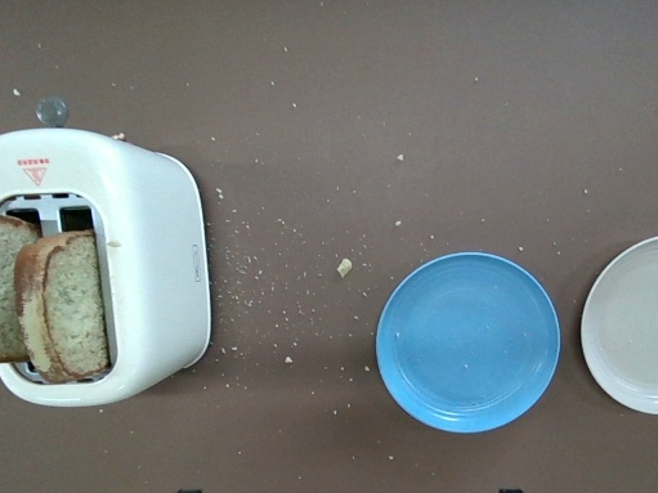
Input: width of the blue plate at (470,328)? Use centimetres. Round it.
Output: 20 centimetres
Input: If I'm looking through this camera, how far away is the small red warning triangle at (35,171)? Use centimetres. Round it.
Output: 38 centimetres
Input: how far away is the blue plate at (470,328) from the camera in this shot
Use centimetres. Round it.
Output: 55 centimetres
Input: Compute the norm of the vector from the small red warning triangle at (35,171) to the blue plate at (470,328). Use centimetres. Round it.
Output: 42 centimetres
